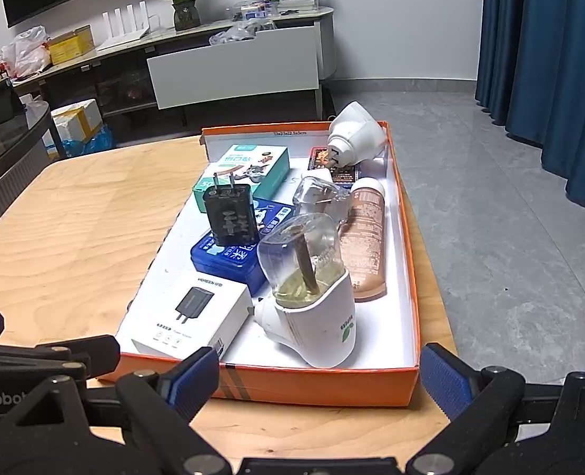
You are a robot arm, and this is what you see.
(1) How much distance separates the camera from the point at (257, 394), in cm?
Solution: 23.0 centimetres.
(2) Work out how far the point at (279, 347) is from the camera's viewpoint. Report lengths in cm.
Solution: 27.0 centimetres.
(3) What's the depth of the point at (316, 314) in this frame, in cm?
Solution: 21.8 centimetres.
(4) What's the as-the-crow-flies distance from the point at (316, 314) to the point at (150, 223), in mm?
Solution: 270 millimetres.
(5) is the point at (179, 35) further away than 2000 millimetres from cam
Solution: No.
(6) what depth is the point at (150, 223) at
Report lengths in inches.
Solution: 16.5 inches.
